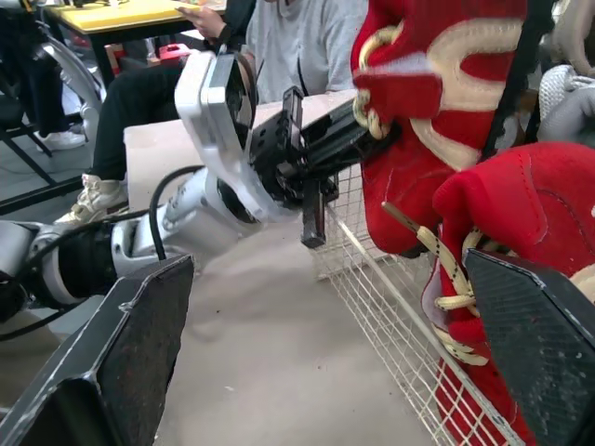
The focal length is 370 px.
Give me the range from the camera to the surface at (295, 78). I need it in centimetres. 91.9 centimetres.
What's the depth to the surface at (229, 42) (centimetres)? 119.7 centimetres.
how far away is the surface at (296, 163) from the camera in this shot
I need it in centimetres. 22.2 centimetres.
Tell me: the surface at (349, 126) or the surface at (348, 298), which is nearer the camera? The surface at (349, 126).
